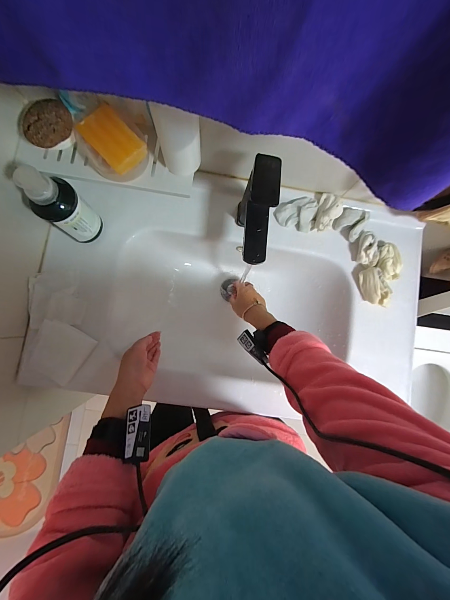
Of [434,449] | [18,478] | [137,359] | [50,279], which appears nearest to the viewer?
[434,449]

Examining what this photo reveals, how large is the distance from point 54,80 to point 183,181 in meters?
0.233

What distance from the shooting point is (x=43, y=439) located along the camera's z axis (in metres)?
1.165

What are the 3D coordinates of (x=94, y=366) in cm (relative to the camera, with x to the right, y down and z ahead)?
(-25.0, 12.8, 50.5)

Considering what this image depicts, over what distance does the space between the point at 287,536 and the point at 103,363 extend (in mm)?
433

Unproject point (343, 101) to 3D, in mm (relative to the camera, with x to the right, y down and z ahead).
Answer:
(87, -145, 190)

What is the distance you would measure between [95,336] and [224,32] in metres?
0.497

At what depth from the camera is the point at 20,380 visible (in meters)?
0.492

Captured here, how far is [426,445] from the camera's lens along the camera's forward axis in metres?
0.214

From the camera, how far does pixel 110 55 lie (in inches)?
7.54

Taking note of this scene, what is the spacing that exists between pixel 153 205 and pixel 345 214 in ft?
1.345

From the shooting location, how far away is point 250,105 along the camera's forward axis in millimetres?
202

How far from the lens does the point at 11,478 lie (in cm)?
112.5

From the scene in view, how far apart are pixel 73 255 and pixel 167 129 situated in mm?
321

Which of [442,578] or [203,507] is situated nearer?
[442,578]

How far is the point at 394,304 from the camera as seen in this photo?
1.893ft

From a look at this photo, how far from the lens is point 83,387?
19.60 inches

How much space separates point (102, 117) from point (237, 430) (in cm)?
49.8

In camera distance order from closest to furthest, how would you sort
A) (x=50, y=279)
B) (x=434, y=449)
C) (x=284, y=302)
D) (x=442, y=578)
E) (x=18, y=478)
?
1. (x=442, y=578)
2. (x=434, y=449)
3. (x=50, y=279)
4. (x=284, y=302)
5. (x=18, y=478)

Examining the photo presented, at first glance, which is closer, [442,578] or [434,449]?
[442,578]

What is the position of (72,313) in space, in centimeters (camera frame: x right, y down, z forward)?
(-29.9, 2.7, 51.4)

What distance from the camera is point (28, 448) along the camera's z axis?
1.136 meters

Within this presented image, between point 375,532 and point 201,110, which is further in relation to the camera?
point 201,110
